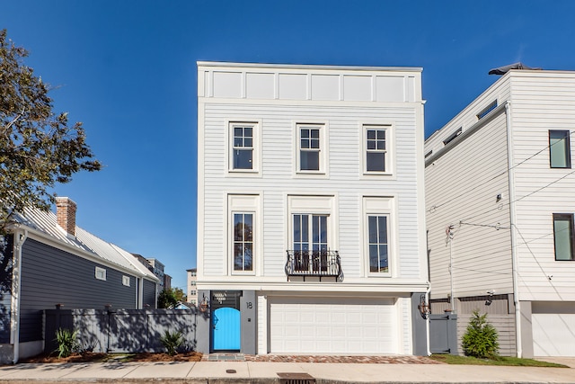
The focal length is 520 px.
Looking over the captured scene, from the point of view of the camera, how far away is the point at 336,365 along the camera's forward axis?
564 inches

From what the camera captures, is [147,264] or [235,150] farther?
[147,264]

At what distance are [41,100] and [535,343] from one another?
55.2 feet

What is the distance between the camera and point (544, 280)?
17109 mm

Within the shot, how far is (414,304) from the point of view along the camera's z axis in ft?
55.2

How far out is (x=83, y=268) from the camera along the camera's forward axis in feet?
66.0

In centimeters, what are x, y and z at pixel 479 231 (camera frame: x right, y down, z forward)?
(727, 150, 1973)

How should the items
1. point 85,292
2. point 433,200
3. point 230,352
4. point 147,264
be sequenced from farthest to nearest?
point 147,264, point 433,200, point 85,292, point 230,352

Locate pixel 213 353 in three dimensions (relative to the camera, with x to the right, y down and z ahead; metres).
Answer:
(-2.29, 4.99, 16.08)

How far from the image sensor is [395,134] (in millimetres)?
17688

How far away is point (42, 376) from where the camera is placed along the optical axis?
1206 centimetres

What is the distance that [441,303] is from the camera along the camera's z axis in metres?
22.5

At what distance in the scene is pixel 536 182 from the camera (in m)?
17.6

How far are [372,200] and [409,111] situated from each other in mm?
3360

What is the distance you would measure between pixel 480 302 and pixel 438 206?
521 centimetres

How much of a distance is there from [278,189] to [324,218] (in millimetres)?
1823

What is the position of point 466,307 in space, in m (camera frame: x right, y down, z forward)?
(7.12, 4.57, 20.67)

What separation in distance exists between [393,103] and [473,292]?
7.93 metres

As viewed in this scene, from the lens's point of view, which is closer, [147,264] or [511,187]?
[511,187]

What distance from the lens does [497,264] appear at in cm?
1830

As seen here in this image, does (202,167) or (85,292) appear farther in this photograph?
(85,292)

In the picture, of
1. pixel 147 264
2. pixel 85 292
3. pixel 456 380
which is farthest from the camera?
pixel 147 264

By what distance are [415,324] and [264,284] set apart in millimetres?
5008
